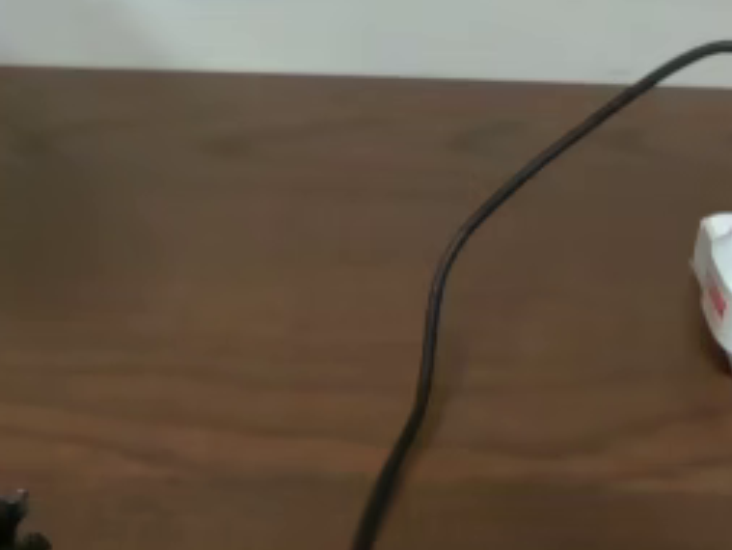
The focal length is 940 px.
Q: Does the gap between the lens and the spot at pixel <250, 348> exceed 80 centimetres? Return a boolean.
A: False
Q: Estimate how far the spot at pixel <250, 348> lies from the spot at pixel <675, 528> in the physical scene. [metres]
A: 0.181 metres
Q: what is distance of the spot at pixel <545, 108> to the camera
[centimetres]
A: 58.2 centimetres
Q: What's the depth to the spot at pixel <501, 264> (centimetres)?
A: 44.0 centimetres
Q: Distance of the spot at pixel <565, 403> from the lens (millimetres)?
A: 358 millimetres
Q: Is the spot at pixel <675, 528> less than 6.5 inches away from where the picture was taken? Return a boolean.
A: False
